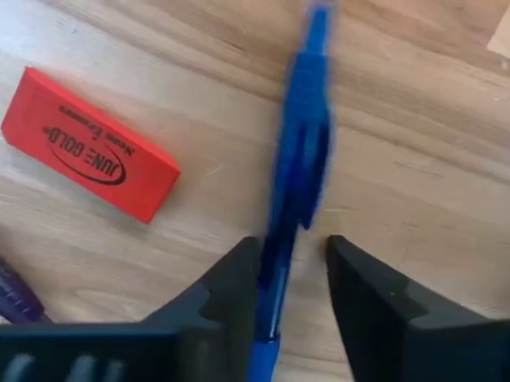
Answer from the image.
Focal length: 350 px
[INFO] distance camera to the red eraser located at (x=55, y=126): 3.5 in
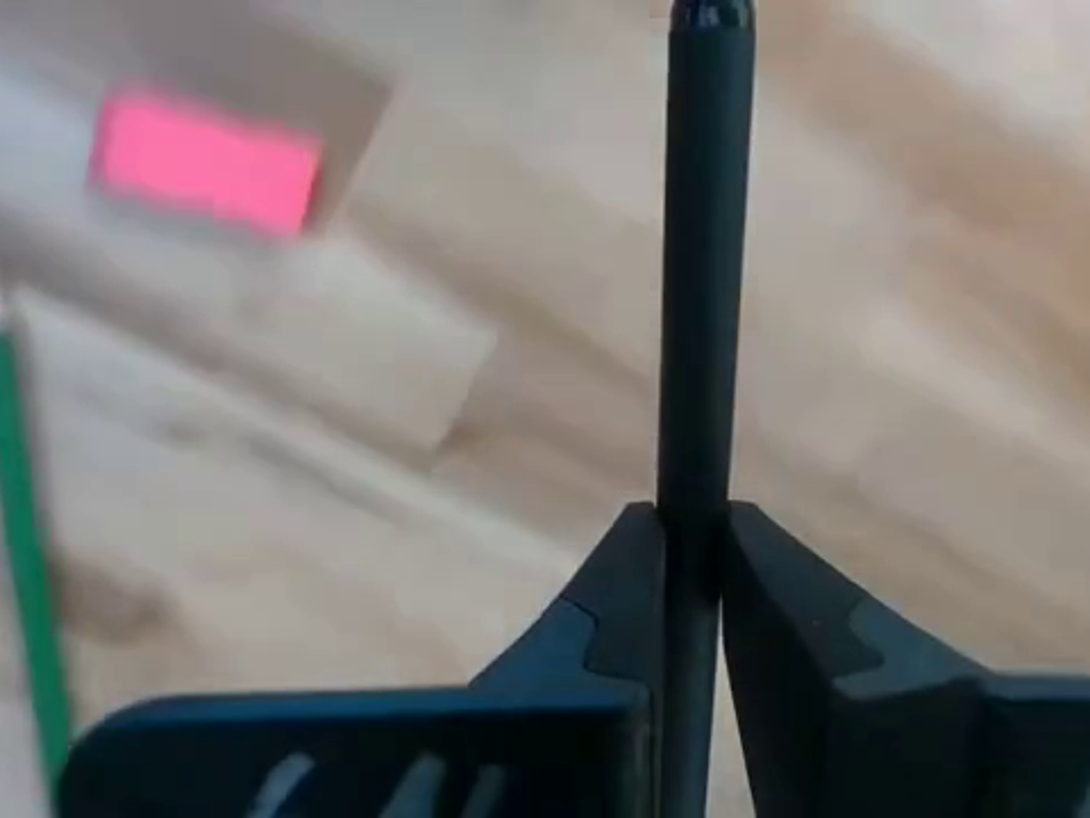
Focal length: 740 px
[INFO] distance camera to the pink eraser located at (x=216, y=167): 6.8 in
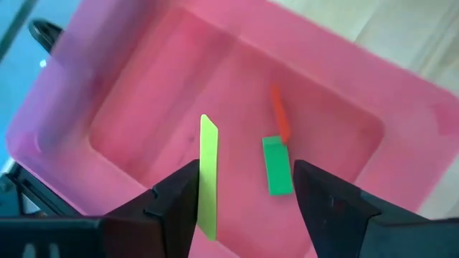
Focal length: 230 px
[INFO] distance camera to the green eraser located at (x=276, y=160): 7.8 in
